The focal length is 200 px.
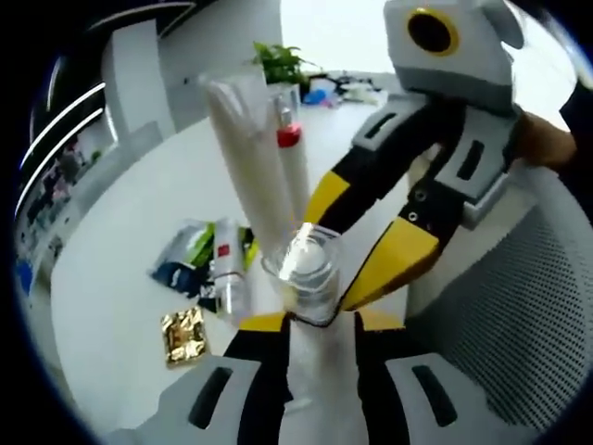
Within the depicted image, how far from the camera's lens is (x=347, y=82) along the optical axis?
102.3cm

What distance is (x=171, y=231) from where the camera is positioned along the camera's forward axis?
0.260 meters

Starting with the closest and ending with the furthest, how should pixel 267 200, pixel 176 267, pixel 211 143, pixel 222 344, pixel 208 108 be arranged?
pixel 208 108 < pixel 267 200 < pixel 222 344 < pixel 176 267 < pixel 211 143

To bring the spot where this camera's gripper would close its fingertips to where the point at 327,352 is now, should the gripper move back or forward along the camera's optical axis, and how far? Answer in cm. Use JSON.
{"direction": "forward", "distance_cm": 1.9}

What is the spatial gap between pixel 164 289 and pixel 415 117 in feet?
0.995

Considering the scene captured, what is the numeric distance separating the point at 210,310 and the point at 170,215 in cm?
22.5

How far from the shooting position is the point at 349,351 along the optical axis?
5.61 inches

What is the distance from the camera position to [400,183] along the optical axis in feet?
0.991

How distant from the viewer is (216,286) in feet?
0.537

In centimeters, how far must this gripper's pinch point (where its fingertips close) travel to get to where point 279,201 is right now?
7.4

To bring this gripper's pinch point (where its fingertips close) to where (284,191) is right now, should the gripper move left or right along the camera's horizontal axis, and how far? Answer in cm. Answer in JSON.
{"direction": "left", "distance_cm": 2.0}

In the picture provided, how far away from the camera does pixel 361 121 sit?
553 millimetres

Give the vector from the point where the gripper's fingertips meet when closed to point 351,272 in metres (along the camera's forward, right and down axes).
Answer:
(0.073, 0.040, -0.005)

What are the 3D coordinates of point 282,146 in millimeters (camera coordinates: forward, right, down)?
(142, -26, -63)

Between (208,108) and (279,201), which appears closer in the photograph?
(208,108)

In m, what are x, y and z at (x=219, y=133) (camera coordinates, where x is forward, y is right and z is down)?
(0.084, -0.050, -0.048)

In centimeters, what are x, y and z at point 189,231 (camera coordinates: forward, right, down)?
(25.3, -19.1, 0.5)

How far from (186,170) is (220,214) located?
0.267 m

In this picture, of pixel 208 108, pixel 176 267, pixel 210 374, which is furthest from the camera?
pixel 176 267

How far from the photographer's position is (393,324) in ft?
0.273

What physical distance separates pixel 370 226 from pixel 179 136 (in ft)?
3.357

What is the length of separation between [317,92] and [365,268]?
3.019ft

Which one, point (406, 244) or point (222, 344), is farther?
point (222, 344)

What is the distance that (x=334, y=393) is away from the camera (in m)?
0.117

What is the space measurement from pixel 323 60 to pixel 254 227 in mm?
2281

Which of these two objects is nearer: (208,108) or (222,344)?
(208,108)

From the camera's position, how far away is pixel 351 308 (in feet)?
0.263
